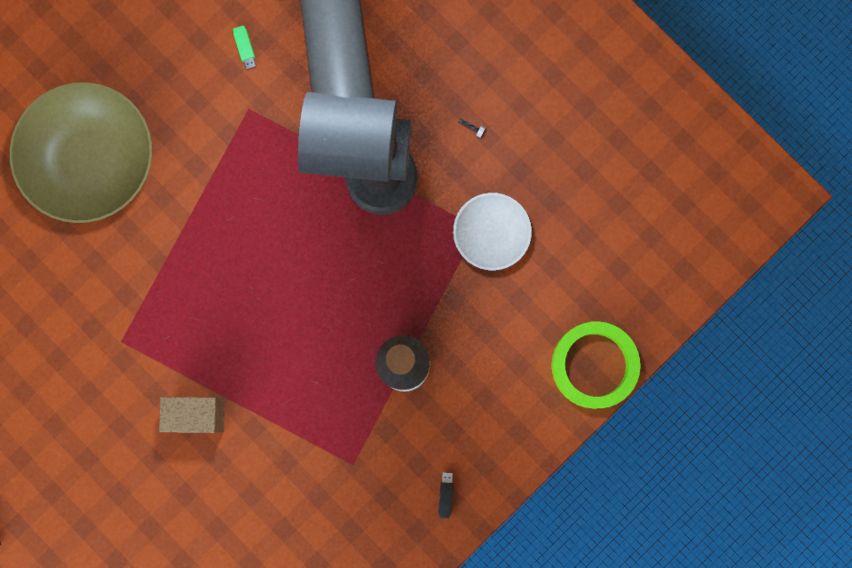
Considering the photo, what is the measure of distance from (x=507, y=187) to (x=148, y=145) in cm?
43.7

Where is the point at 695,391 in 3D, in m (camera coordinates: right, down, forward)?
(0.480, 0.192, 2.272)

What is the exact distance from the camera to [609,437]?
7.431 ft

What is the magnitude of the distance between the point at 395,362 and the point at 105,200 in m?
0.471

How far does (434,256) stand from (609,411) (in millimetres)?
282

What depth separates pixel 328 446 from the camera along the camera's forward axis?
1536 mm

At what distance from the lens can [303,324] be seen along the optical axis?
155.1 cm

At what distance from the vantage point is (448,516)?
4.983 feet

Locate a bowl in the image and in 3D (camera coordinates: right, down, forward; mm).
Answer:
[492, 231], at (81, -64, 1557)

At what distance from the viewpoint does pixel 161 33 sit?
1589 mm

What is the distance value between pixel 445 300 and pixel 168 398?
351 mm

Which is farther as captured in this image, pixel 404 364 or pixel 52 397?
pixel 52 397

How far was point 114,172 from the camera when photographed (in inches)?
61.73

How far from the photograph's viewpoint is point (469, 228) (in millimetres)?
1557

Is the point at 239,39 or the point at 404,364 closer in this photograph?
the point at 404,364

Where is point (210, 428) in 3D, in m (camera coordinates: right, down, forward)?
(-0.249, 0.167, 1.475)

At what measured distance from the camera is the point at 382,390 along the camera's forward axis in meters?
1.543
